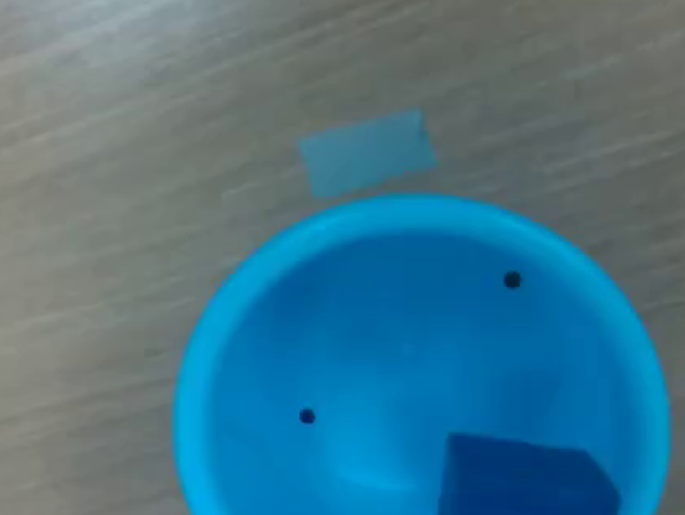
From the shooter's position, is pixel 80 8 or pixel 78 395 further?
pixel 78 395

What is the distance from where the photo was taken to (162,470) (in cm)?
28.3

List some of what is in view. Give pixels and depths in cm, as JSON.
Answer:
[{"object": "light-blue cup", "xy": [342, 368], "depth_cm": 27.1}]

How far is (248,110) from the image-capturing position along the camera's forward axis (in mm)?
263

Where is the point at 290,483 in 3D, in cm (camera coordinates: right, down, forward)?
(-1.3, 5.8, 25.1)

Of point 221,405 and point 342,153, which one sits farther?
point 342,153

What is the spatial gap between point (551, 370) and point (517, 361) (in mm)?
12

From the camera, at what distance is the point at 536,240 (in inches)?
7.53

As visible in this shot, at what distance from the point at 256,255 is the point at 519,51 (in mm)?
102

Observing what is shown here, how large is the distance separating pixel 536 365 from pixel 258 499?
0.081 meters

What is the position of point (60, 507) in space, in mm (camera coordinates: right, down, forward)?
(-82, 73, 286)

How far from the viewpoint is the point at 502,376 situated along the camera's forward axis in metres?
0.266

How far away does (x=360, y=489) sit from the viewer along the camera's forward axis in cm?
27.2

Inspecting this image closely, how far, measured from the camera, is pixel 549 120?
260mm

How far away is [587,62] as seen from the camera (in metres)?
0.257

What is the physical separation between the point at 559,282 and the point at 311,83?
98 millimetres

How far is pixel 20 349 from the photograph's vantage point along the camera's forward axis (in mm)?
278
